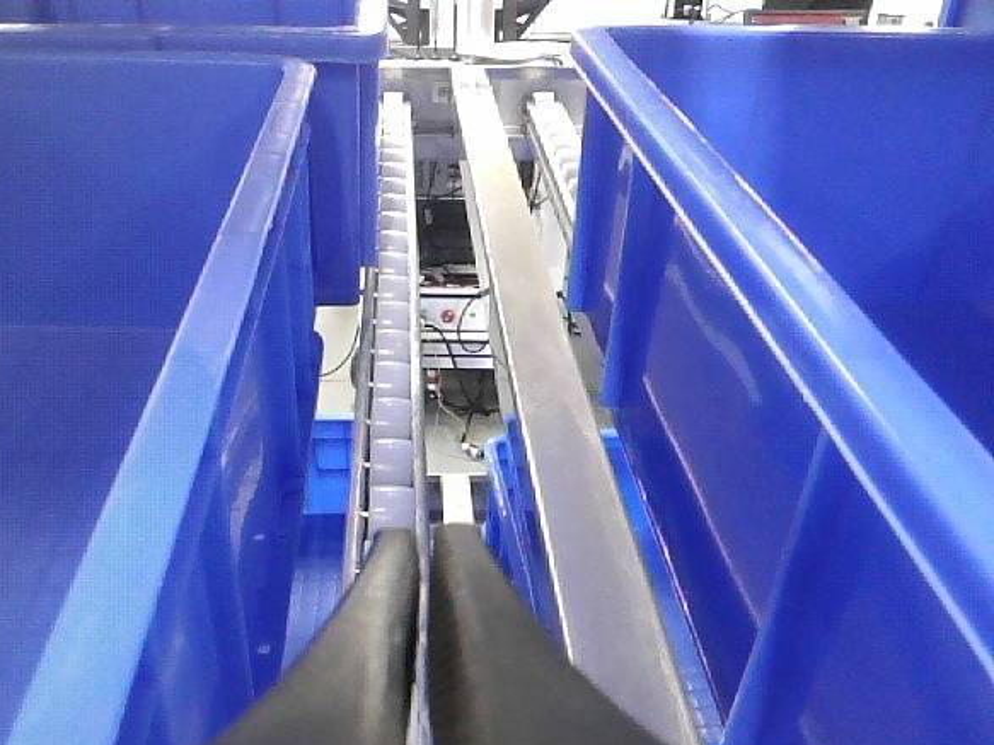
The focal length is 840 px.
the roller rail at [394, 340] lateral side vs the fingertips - Left.
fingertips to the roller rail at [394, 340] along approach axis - 39.6 cm.
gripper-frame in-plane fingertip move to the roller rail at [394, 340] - Left by 1.5 cm; down by 10.3 cm.
